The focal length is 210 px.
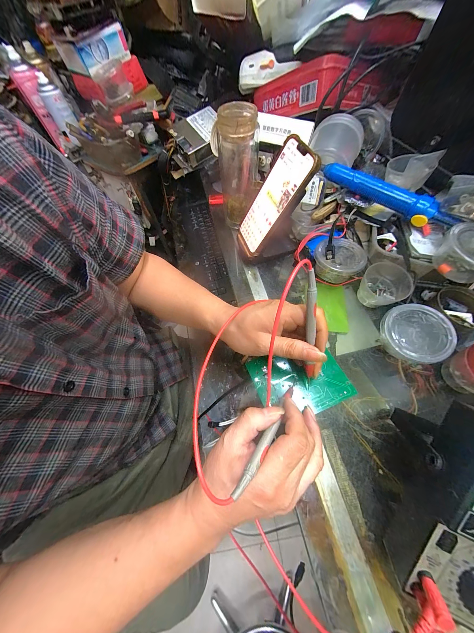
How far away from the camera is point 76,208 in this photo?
8.56 inches

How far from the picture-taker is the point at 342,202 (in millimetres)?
349

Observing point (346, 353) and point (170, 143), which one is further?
point (170, 143)

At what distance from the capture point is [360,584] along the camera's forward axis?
8.00 inches

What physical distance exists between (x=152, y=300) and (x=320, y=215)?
0.322m

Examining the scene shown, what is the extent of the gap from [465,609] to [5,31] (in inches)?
55.53

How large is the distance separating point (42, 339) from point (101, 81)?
0.694 meters

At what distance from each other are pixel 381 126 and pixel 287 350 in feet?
1.489

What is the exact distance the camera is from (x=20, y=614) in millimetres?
184

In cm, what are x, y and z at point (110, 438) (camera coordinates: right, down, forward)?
(-19.3, 18.5, 31.2)

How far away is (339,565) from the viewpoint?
20.7 centimetres

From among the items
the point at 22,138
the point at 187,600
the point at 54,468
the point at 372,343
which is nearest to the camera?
the point at 22,138

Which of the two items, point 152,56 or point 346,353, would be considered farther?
point 152,56

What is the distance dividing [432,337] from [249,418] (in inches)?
10.18

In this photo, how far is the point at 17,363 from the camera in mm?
194

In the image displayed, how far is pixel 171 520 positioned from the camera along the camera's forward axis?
0.661 feet

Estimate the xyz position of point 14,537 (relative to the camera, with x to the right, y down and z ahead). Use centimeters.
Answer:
(-36.1, 35.9, 33.5)

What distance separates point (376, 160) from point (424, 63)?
0.444ft

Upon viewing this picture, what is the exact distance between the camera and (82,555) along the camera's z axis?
0.204m

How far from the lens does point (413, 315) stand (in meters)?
0.280

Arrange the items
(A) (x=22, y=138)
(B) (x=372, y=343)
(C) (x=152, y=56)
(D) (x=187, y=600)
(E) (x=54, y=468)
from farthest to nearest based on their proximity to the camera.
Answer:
(C) (x=152, y=56)
(D) (x=187, y=600)
(B) (x=372, y=343)
(E) (x=54, y=468)
(A) (x=22, y=138)

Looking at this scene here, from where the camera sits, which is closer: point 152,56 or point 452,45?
point 452,45

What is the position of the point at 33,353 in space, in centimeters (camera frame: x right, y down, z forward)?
(-20.2, 3.7, 20.4)
